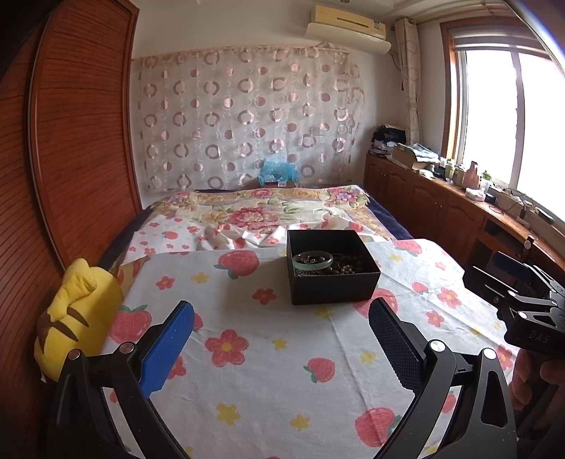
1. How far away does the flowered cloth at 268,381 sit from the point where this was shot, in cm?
21 centimeters
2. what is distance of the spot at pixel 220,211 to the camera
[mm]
1237 millimeters
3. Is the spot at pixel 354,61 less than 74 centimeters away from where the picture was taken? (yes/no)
no
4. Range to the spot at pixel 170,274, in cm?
35 centimeters
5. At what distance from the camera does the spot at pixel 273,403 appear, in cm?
18 centimeters
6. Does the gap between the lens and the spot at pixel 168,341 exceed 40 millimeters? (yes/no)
yes
